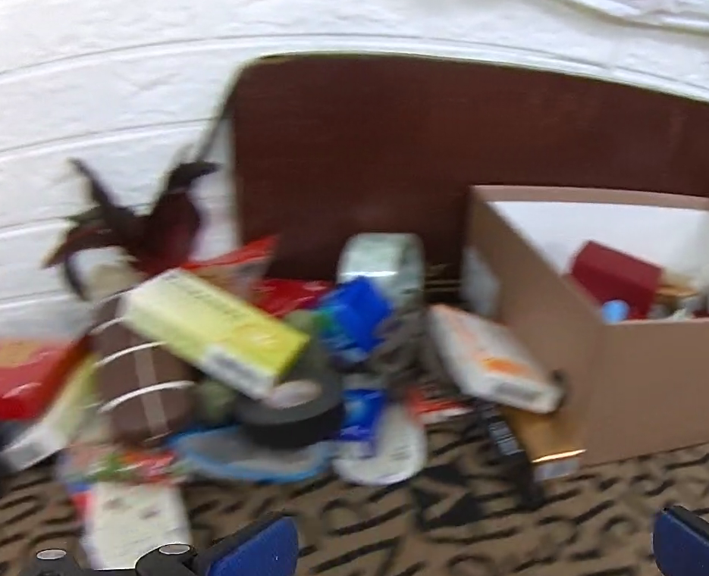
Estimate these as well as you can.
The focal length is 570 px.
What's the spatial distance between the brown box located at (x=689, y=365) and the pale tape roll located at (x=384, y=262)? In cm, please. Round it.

25 centimetres.

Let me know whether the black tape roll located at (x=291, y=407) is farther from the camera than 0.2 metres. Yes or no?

Yes.

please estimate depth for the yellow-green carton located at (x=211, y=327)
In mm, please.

366 millimetres.

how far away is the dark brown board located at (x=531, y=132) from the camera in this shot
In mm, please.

513 millimetres.

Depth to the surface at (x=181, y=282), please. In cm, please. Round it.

40 centimetres.

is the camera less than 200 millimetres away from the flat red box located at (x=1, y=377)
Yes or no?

No.

